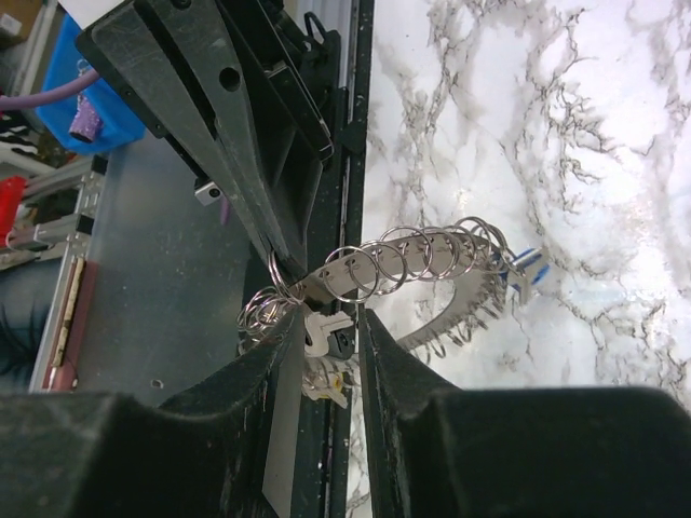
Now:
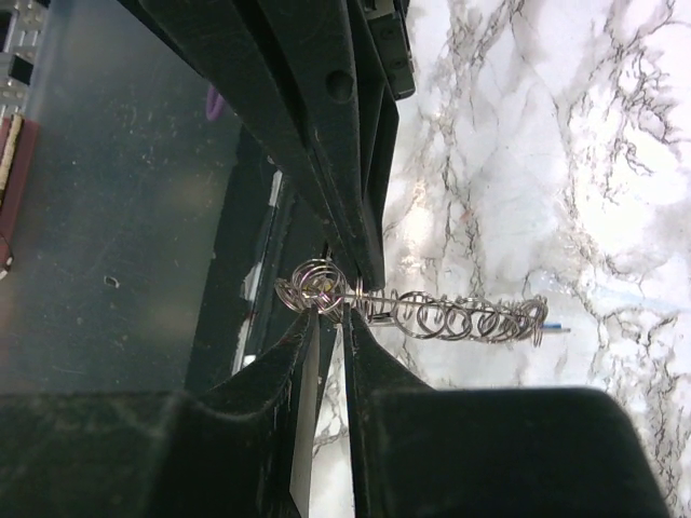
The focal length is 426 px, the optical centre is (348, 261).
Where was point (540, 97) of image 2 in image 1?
[487, 143]
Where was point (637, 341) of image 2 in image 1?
[633, 335]
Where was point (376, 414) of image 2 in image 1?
on the gripper
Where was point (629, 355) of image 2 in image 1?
[630, 351]
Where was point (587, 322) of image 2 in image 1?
[580, 327]
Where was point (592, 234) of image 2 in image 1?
[562, 245]
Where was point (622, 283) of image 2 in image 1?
[602, 283]
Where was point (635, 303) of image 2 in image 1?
[620, 299]
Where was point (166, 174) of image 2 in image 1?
[196, 279]
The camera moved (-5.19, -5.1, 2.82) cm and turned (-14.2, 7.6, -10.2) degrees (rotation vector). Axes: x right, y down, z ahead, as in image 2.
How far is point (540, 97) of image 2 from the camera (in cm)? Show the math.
Match in image 1: (487, 143)
Lens distortion: small
Without the rotation = (487, 143) rotated by (14.2, -7.6, 10.2) degrees = (466, 51)
Shift in x = 466 - 540 = -74 px
Pixels from centre = 466 - 348 = 118 px
Depth = (focal length * move right - pixels from centre * move ahead) / shift = (426 * (-5.19) - 118 * 2.82) / (-74) = (-2210.94 - 332.76) / (-74) = -2543.7 / (-74) = 34.4 cm
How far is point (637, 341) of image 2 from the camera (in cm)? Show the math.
Match in image 1: (633, 335)
Lens distortion: small
Without the rotation = (633, 335) rotated by (14.2, -7.6, 10.2) degrees = (545, 267)
Shift in x = 545 - 637 = -92 px
Pixels from centre = 545 - 348 = 197 px
Depth = (focal length * move right - pixels from centre * move ahead) / shift = (426 * (-5.19) - 197 * 2.82) / (-92) = (-2210.94 - 555.54) / (-92) = -2766.48 / (-92) = 30.1 cm
